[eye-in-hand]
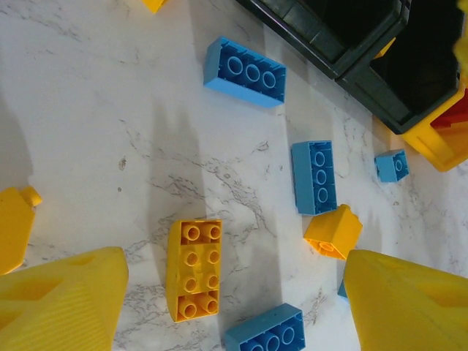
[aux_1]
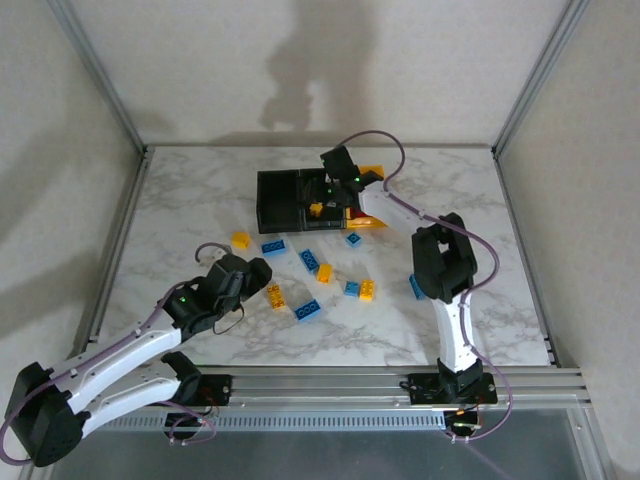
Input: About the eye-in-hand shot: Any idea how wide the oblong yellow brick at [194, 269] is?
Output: 36 mm
